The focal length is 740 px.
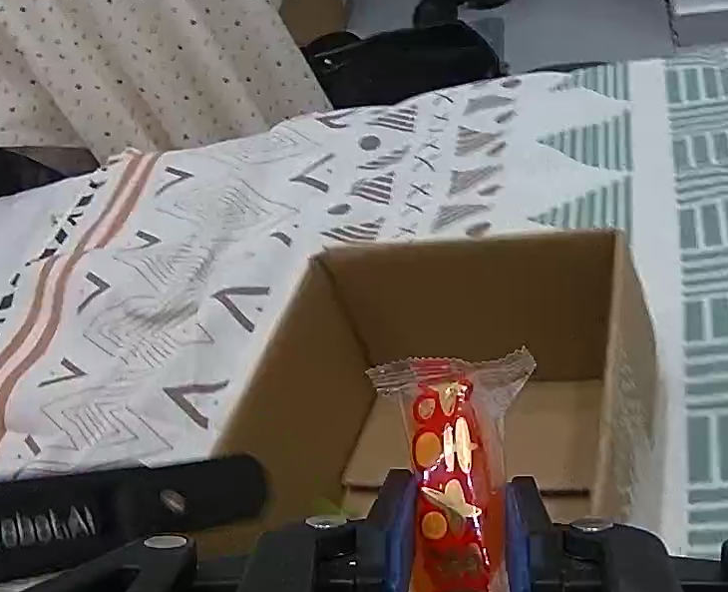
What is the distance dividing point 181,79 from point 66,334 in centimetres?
44.6

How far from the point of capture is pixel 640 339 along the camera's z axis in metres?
0.304

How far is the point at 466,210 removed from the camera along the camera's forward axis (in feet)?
1.766

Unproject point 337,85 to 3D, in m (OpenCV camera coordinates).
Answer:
(-0.052, -0.373, 1.290)

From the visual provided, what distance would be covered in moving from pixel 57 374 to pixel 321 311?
33.2 cm

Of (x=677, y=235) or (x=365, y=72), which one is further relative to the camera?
(x=365, y=72)

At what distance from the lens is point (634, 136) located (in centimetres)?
52.2

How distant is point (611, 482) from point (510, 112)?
436mm

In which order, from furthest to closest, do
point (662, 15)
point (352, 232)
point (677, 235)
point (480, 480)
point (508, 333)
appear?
point (662, 15) > point (352, 232) > point (677, 235) > point (508, 333) > point (480, 480)

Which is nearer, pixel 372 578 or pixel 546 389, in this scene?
pixel 372 578

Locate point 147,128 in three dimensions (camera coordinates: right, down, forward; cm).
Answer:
(-29.7, -22.5, 96.2)

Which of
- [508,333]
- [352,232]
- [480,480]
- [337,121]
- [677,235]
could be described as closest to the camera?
[480,480]

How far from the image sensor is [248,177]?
0.682 metres

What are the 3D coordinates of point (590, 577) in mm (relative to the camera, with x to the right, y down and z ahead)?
(28, 36, 87)

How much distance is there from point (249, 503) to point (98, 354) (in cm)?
47.8

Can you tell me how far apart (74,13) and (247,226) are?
431 millimetres

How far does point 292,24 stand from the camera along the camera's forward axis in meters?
2.100

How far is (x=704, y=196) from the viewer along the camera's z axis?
44.8cm

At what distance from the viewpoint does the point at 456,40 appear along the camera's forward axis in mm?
1256

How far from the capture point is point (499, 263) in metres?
0.344

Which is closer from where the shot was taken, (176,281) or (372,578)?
(372,578)

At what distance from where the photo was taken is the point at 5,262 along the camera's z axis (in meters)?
0.801

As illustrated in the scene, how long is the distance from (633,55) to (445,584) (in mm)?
1603
